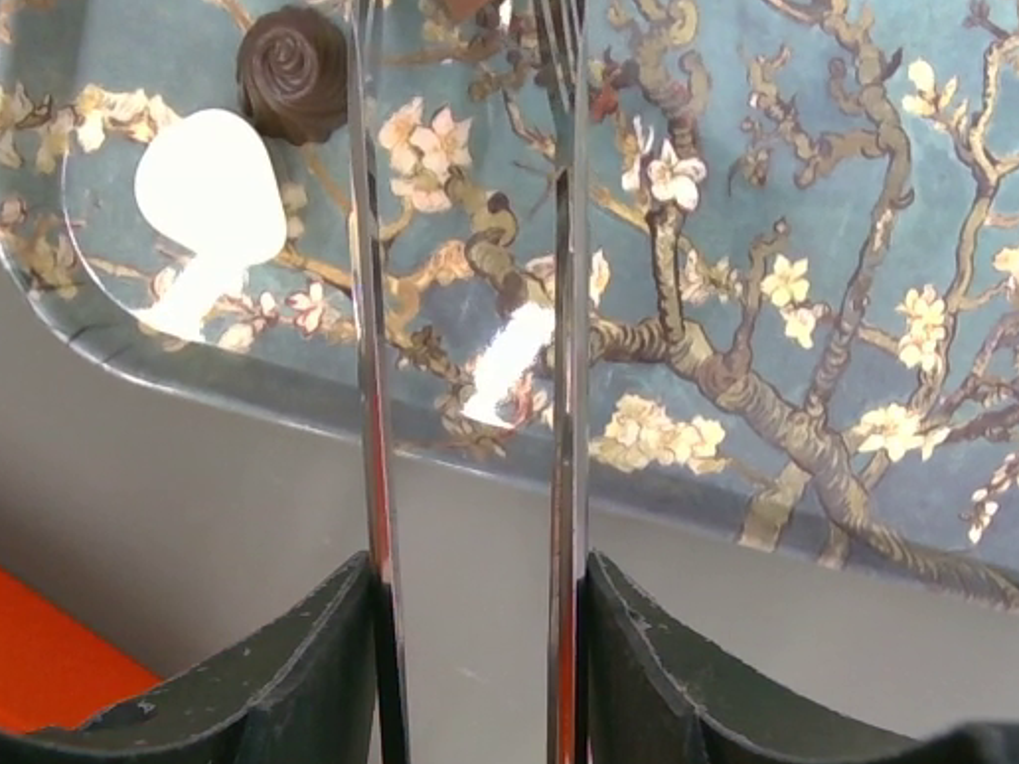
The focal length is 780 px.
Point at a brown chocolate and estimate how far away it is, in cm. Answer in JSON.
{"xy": [291, 62], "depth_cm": 17.3}
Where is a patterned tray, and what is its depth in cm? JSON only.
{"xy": [862, 186], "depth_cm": 22.0}
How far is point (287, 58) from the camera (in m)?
0.17
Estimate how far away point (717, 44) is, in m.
0.20
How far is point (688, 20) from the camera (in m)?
0.20
